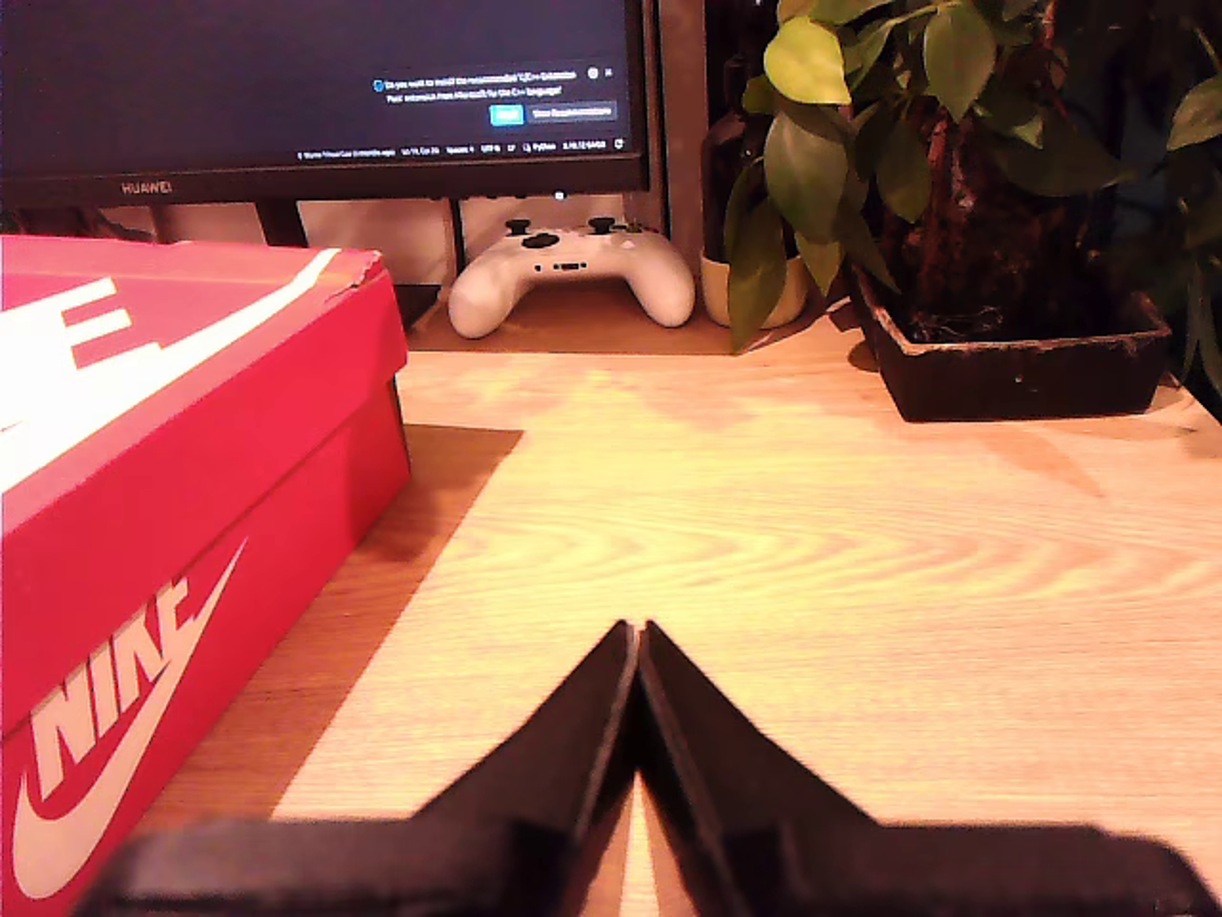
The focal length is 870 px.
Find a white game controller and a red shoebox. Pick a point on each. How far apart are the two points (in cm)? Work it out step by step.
White game controller: at (608, 249), depth ≈ 55.0 cm
Red shoebox: at (201, 428), depth ≈ 26.6 cm
Offset across the image ≈ 17.2 cm
Depth offset = 55.0 - 26.6 = 28.4 cm
Total distance = √(offset across the image² + depth offset²) = √(17.2² + 28.4²) = 33.2 cm
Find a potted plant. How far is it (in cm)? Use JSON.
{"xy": [1016, 176], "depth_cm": 39.0}
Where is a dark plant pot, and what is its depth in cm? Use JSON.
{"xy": [1066, 377], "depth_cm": 40.5}
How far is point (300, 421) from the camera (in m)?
0.32
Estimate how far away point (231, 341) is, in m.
0.30
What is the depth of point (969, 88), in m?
0.33
